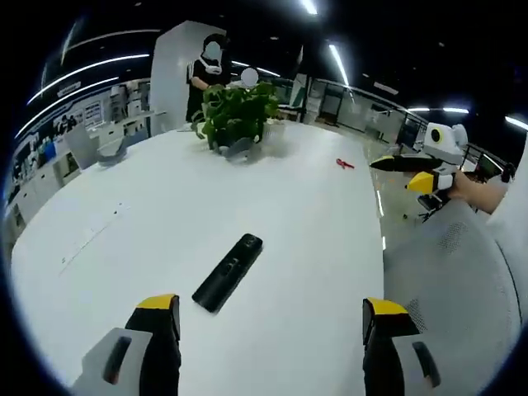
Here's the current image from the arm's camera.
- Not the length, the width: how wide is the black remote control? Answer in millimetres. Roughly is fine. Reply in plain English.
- The black remote control is roughly 42 millimetres across.
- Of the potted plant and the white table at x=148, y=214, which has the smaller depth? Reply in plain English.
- Of the potted plant and the white table, the one in front from the camera's view is the white table.
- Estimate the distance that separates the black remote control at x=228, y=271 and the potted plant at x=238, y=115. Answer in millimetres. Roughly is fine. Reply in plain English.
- Taking depth into account, the black remote control and the potted plant are 543 millimetres apart.
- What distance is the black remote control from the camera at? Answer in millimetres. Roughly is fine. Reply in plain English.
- Along the camera's viewing axis, the black remote control is 244 millimetres out.
